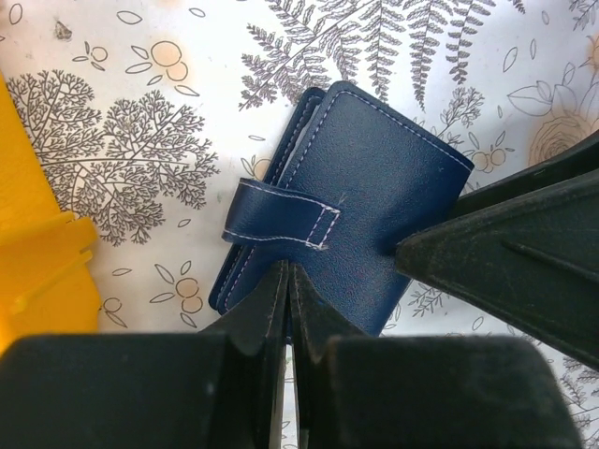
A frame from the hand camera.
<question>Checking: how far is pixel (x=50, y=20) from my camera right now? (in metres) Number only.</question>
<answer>0.133</answer>
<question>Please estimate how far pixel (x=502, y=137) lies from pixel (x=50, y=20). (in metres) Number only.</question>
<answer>0.200</answer>
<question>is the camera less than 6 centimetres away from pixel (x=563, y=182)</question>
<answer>No</answer>
